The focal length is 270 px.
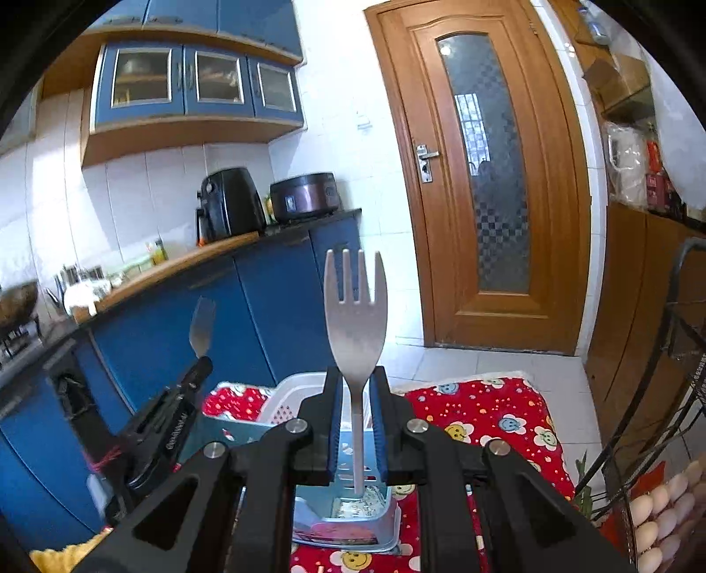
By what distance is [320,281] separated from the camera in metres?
1.116

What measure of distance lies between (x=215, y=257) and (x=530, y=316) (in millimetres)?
1344

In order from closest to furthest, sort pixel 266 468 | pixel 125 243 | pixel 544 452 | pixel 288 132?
pixel 266 468, pixel 544 452, pixel 125 243, pixel 288 132

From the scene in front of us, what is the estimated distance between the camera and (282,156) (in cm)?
138.7

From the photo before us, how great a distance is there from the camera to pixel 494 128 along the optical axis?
0.865 m

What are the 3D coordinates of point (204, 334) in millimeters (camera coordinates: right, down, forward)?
(-149, 28, 238)

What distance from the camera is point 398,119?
1026 mm

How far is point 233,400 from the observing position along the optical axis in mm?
444

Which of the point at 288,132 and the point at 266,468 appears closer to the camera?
the point at 266,468

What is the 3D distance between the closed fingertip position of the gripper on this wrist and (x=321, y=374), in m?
0.236

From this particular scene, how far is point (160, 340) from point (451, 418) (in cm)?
64.6

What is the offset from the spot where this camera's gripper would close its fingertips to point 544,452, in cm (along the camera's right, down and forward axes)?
(22.5, 13.7, 9.8)

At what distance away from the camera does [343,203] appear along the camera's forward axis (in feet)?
4.458

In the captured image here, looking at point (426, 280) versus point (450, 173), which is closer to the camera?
point (450, 173)

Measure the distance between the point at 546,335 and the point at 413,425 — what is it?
4.622 ft

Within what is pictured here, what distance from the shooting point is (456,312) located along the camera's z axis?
132.7 cm

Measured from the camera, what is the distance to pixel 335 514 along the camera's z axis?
229 mm

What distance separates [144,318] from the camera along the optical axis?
0.496 meters

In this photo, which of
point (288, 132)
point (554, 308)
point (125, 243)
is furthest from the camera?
point (288, 132)

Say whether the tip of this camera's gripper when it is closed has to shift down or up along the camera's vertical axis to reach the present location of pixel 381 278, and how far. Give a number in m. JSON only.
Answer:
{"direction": "up", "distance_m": 0.048}

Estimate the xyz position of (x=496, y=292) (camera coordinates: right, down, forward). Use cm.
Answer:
(69.1, -6.6, 118.9)

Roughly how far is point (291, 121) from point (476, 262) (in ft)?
3.860

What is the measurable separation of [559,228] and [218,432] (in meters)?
1.323

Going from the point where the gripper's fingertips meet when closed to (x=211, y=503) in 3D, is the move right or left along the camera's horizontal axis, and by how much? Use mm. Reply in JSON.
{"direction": "left", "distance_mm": 36}

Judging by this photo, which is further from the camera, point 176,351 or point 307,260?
point 307,260

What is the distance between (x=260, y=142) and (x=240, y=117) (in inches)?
19.53

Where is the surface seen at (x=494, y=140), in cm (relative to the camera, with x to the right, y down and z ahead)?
(60.7, -71.7, 89.0)
